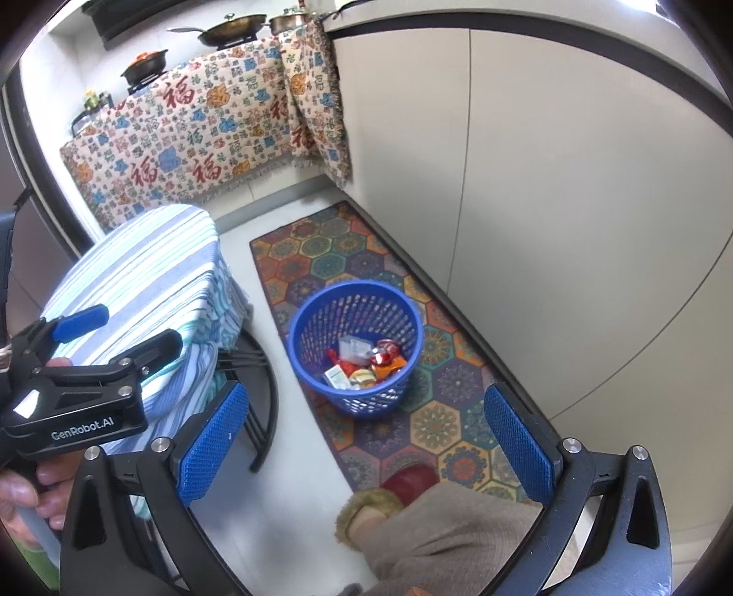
Of the two, the mat at pixel (343, 248) and the basket at pixel (353, 285), which is closest to the camera?
The basket.
Give the depth of the surface at (219, 107) relative to the camera. Give it in inches.
29.3 inches.
Would you say the surface at (541, 95) sits under 20 inches away from the camera?
Yes.
Is distance camera to the surface at (497, 414) smaller than 2 inches?
No.
Depth reading at the surface at (232, 525) (inches)?
19.6 inches.
